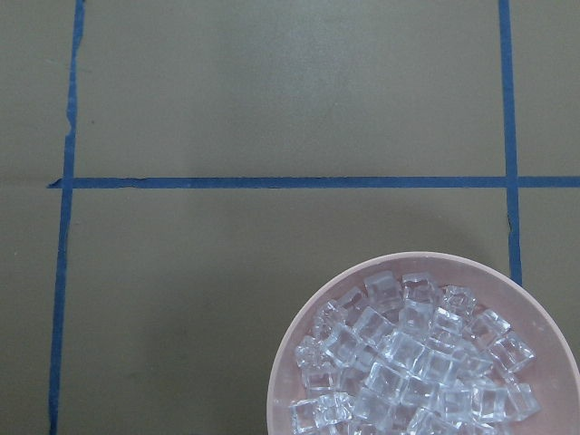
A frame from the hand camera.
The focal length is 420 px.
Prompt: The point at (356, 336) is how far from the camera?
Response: 31.0 cm, roughly.

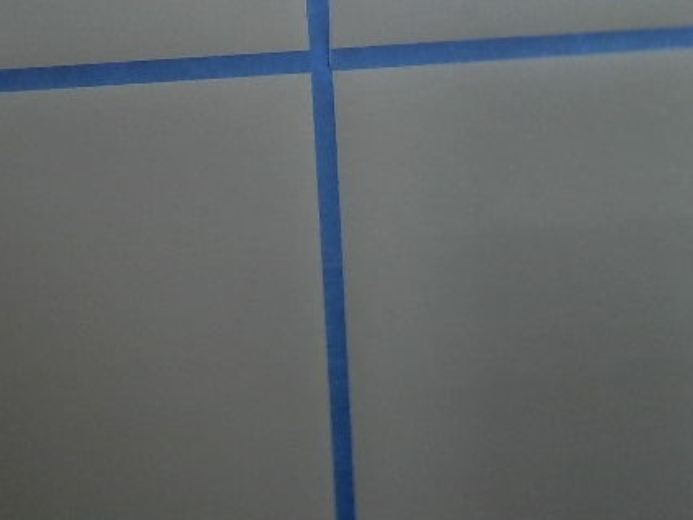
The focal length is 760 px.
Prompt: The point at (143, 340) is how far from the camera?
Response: 34.7 cm, roughly.

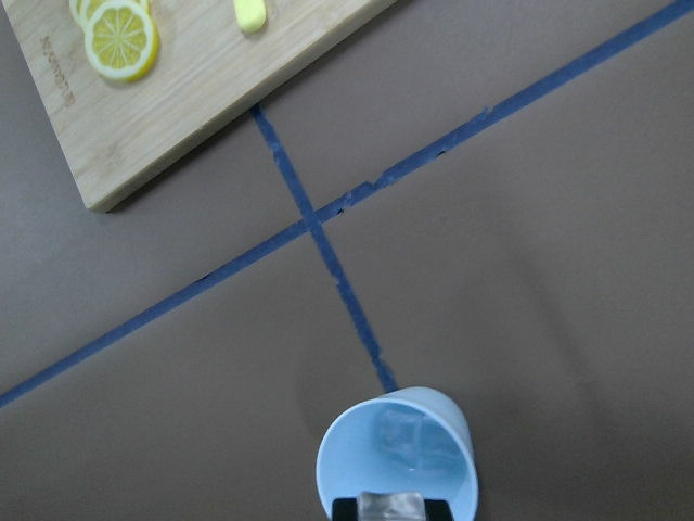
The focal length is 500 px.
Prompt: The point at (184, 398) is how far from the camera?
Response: 37.2 cm, roughly.

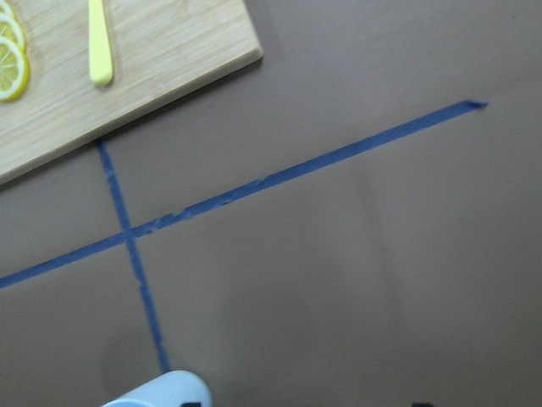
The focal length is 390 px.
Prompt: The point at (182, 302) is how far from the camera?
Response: 34.8 cm, roughly.

